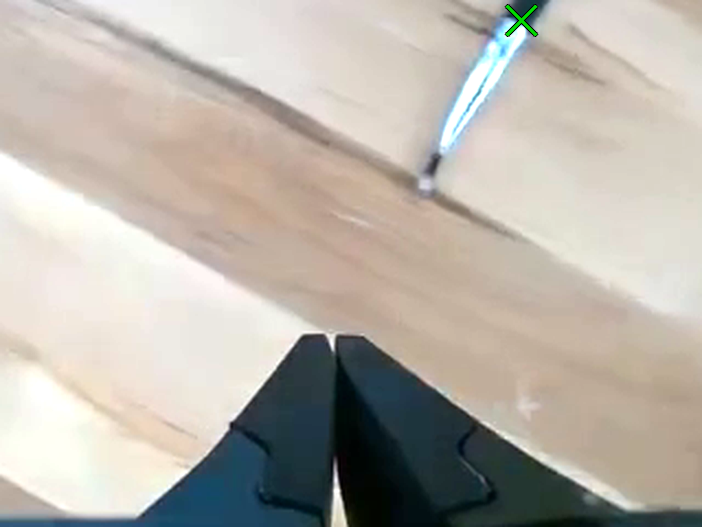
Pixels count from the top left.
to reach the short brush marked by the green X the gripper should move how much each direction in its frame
right by 42 millimeters; up by 46 millimeters; forward by 60 millimeters
